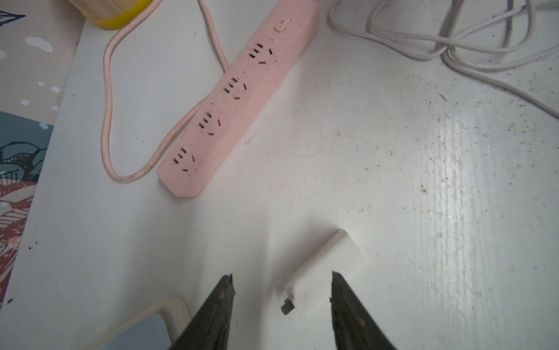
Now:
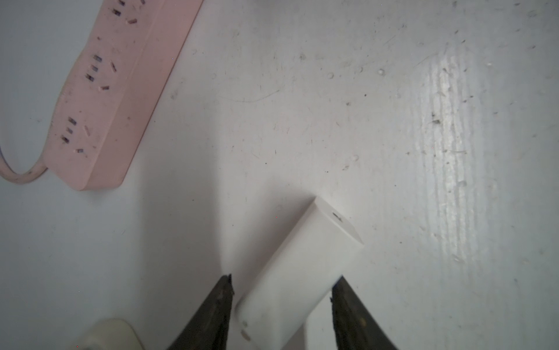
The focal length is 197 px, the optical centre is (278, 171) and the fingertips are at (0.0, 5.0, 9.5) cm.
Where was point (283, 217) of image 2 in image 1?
[314, 239]
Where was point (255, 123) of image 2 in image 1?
[301, 170]
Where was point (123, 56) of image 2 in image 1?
[226, 117]
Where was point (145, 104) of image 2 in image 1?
[229, 146]
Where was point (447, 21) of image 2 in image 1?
[433, 129]
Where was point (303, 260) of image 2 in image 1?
[324, 272]
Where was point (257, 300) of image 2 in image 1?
[301, 284]
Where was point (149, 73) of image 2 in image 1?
[238, 128]
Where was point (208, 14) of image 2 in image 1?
[278, 95]
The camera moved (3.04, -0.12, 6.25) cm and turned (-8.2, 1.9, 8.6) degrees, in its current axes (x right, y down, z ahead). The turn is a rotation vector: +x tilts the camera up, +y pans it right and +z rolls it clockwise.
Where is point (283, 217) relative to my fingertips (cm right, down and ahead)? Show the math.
Same point in image 1: (314, 239)
Lens distortion: small
Corrected for the turn = (314, 239) rotated by (8.2, -1.9, -8.6) degrees = (313, 203)
Shift in x = 313 - 283 = 30 px
Pixels from centre = 313 - 278 = 35 px
Depth = (focal length · move right - pixels from centre · move ahead) / shift = (197 · 3.04 - 35 · 6.25) / 30 = (598.88 - 218.75) / 30 = 380.13 / 30 = 12.7 cm
Right of the camera ≈ 0.3 cm
Down from the camera ≈ 2.8 cm
Offset = (right, down, depth) - fingertips = (0.3, 2.8, 12.7) - (0.0, 5.0, 9.5) = (0.3, -2.2, 3.2) cm
Between the fingers? no
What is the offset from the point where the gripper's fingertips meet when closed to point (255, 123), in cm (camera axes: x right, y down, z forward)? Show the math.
Same point in image 1: (301, 170)
Lens distortion: small
Corrected for the turn = (301, 170) rotated by (8.2, -1.9, -8.6) degrees = (292, 139)
Shift in x = 292 - 255 = 37 px
Pixels from centre = 292 - 278 = 14 px
Depth = (focal length · move right - pixels from centre · move ahead) / shift = (197 · 3.04 - 14 · 6.25) / 37 = (598.88 - 87.5) / 37 = 511.38 / 37 = 13.8 cm
Right of the camera ≈ -1.6 cm
Down from the camera ≈ -3.1 cm
Offset = (right, down, depth) - fingertips = (-1.6, -3.1, 13.8) - (0.0, 5.0, 9.5) = (-1.6, -8.1, 4.3) cm
Between the fingers? no
